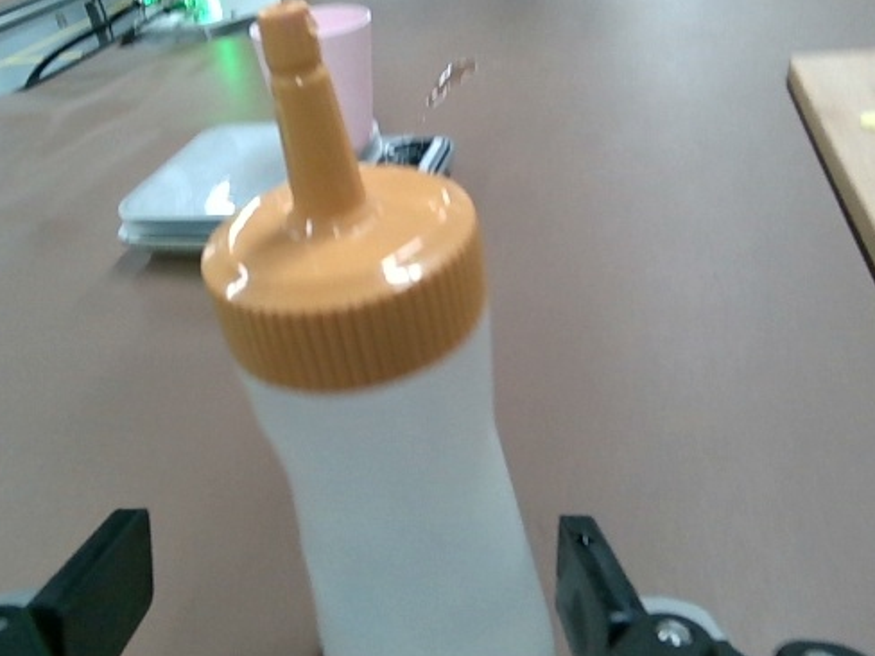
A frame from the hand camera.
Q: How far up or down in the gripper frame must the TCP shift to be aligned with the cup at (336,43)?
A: up: 6.5 in
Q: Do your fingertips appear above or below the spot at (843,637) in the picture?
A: above
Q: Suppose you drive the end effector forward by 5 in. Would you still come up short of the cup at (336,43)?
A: yes
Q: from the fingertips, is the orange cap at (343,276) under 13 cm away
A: yes
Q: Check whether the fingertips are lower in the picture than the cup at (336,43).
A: yes
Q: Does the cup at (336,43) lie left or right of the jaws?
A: left
